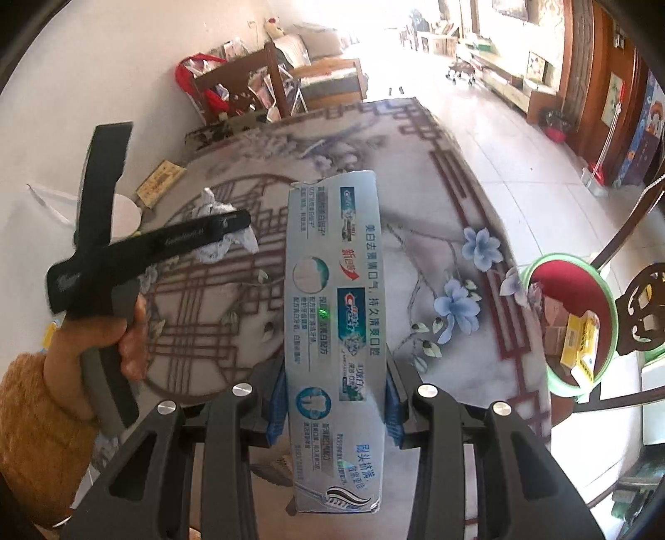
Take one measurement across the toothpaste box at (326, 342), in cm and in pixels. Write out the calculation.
Actual span ≈ 4.0 cm
Opposite edges: (284, 343), (386, 341)
Span in pixels = √((386 - 284)² + (343 - 341)²) = 102 px
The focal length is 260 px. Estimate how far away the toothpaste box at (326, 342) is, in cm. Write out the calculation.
Distance = focal length · actual span / span in pixels = 260 · 4.0 / 102 = 10.2 cm
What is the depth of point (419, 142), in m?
0.415
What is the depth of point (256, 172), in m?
0.477
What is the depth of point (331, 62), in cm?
150.2
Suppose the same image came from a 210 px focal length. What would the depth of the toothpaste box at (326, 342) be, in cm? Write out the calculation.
Distance = focal length · actual span / span in pixels = 210 · 4.0 / 102 = 8.2 cm
